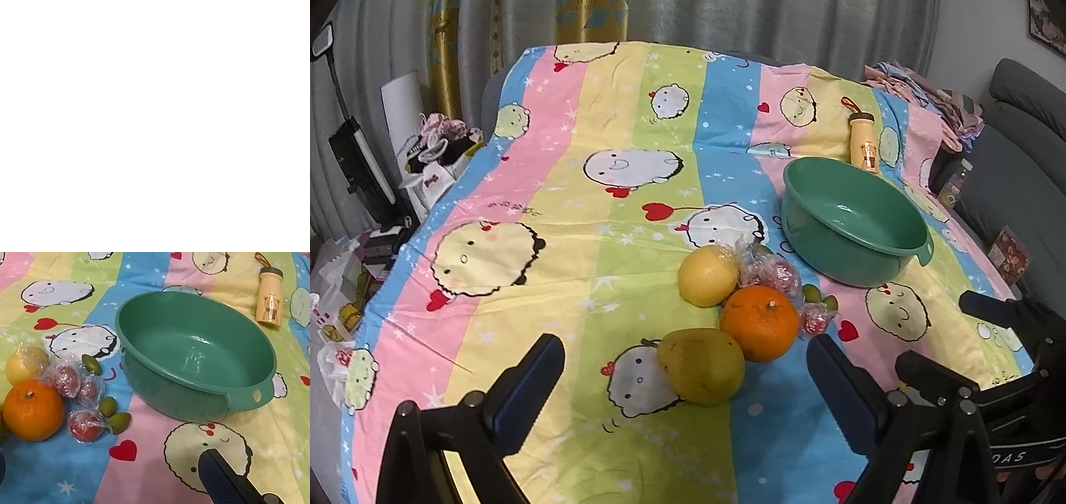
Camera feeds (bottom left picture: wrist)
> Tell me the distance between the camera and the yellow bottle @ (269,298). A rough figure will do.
That's 47 cm.
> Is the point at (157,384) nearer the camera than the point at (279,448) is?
yes
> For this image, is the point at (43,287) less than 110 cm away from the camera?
yes
